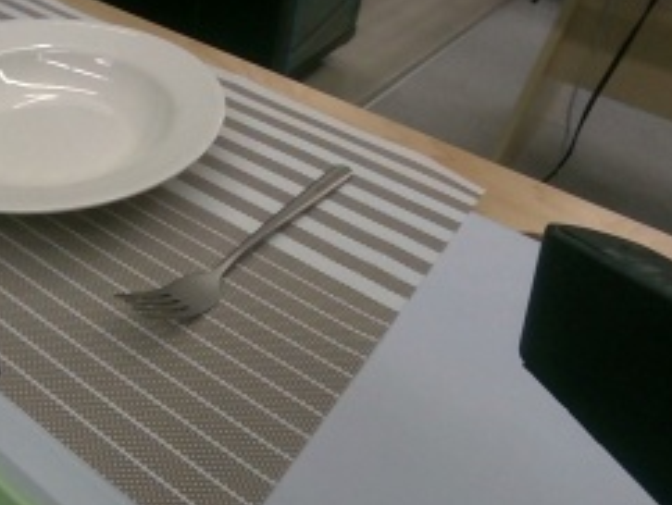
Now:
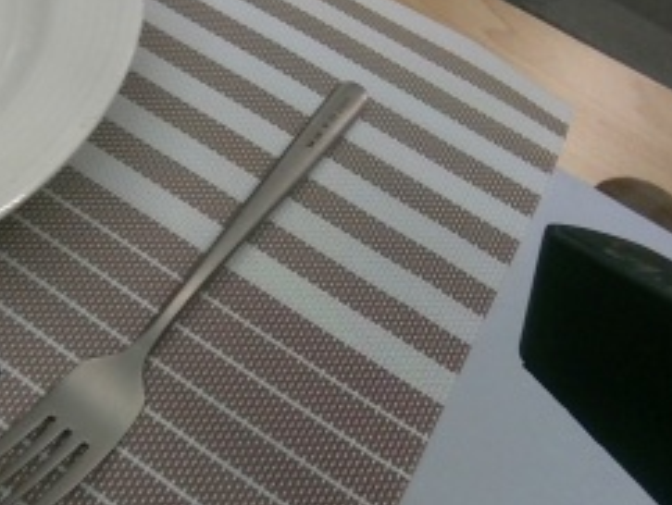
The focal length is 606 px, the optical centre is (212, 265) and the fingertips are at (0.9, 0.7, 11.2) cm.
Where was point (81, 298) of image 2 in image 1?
[181, 248]
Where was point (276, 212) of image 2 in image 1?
[296, 220]
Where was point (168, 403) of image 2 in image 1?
[234, 298]
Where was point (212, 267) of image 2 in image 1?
[256, 241]
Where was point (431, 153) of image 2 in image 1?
[391, 200]
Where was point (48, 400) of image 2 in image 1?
[164, 289]
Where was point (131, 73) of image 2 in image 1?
[212, 158]
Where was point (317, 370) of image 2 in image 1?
[322, 291]
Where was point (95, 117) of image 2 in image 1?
[187, 163]
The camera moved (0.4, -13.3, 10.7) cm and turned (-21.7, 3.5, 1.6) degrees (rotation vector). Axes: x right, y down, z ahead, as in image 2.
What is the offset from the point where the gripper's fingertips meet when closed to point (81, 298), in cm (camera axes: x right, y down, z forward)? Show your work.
Same point in image 1: (181, 248)
Lens distortion: small
Without the rotation = (181, 248) rotated by (21.7, -3.5, -1.6) degrees = (135, 5)
Parallax in y = 5 − 298 = -293 px
Pixels from centre = 5 − 265 = -260 px
Depth = (focal length × move down − pixels from centre × move ahead) ÷ parallax = (606 × (-13.3) − (-260) × 10.7) ÷ (-293) = (-8059.8 − (-2782)) ÷ (-293) = -5277.8 ÷ (-293) = 18.0 cm
Right of the camera = (x − centre x) × depth ÷ focal length = (81 − 212) × 18.0 ÷ 606 = -3.9 cm
Down from the camera = (y − centre y) × depth ÷ focal length = (298 − 265) × 18.0 ÷ 606 = 1.0 cm
Offset = (right, down, depth) − fingertips = (-3.9, 1.0, 18.0) − (0.9, 0.7, 11.2) = (-4.8, 0.3, 6.8) cm
Between the fingers? no
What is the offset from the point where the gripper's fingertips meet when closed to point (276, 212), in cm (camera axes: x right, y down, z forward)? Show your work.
Same point in image 1: (296, 220)
Lens distortion: small
Without the rotation = (296, 220) rotated by (21.7, -3.5, -1.6) degrees = (260, -31)
Parallax in y = -31 − 212 = -243 px
Pixels from centre = -31 − 265 = -296 px
Depth = (focal length × move down − pixels from centre × move ahead) ÷ parallax = (606 × (-13.3) − (-296) × 10.7) ÷ (-243) = (-8059.8 − (-3167.2)) ÷ (-243) = -4892.6 ÷ (-243) = 20.1 cm
Right of the camera = (x − centre x) × depth ÷ focal length = (276 − 212) × 20.1 ÷ 606 = 2.1 cm
Down from the camera = (y − centre y) × depth ÷ focal length = (212 − 265) × 20.1 ÷ 606 = -1.8 cm
Offset = (right, down, depth) − fingertips = (2.1, -1.8, 20.1) − (0.9, 0.7, 11.2) = (1.2, -2.5, 8.9) cm
Between the fingers? no
